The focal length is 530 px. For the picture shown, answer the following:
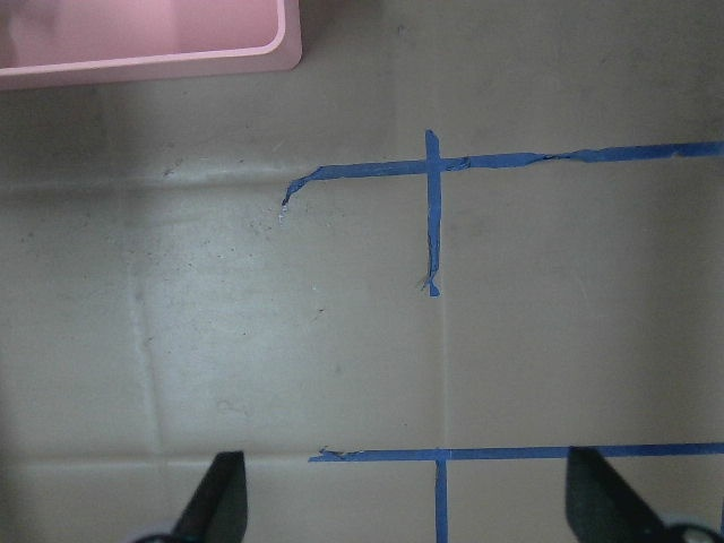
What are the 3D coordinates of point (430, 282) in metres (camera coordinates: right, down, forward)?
(0.052, 0.008, 0.417)

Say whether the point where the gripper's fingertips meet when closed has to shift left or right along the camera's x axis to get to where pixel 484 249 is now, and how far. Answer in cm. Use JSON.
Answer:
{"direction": "right", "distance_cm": 8.2}

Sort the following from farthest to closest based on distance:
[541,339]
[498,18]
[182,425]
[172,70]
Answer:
[182,425]
[541,339]
[498,18]
[172,70]

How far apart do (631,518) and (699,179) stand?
35.8 centimetres

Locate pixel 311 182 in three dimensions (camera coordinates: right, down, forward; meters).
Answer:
(-0.041, -0.069, 0.407)

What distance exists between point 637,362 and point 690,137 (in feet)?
0.576

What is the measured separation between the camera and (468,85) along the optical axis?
38.5 cm

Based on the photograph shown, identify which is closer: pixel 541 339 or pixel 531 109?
pixel 531 109

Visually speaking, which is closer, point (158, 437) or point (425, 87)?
point (425, 87)

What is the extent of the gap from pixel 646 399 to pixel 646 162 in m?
0.189

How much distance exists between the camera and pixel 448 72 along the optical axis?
0.384 meters

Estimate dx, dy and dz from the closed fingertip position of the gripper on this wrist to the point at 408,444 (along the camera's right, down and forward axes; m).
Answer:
(0.026, 0.089, 0.286)

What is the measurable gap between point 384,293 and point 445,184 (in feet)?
0.320

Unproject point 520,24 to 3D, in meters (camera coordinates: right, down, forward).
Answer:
(0.111, -0.176, 0.374)

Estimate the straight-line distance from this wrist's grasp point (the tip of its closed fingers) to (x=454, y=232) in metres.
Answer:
0.269

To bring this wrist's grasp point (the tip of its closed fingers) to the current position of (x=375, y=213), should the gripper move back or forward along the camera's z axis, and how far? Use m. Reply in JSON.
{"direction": "forward", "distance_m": 0.248}

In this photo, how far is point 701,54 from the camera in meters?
0.370

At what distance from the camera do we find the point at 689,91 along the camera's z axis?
376 mm

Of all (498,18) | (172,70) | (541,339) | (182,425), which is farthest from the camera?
(182,425)

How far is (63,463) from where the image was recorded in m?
0.472

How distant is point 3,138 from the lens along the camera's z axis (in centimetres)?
41.6

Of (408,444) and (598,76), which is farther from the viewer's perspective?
(408,444)

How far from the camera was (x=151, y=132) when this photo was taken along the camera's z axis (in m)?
0.407

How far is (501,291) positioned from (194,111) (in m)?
0.276

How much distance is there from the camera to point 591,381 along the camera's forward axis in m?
0.425

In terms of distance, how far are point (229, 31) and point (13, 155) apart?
203 mm

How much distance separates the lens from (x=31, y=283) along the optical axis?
44.0 centimetres
